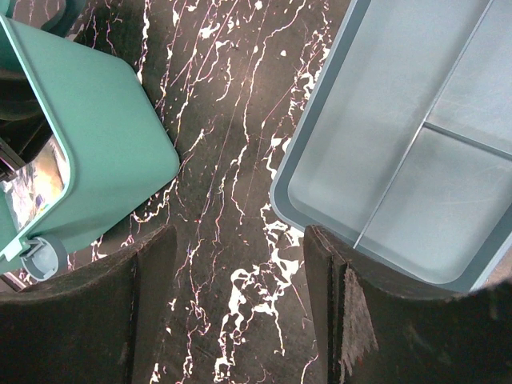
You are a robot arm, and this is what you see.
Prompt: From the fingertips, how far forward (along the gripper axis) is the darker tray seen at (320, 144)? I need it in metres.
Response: 0.112 metres

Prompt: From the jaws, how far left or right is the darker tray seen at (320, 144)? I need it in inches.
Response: right: 2.4 inches

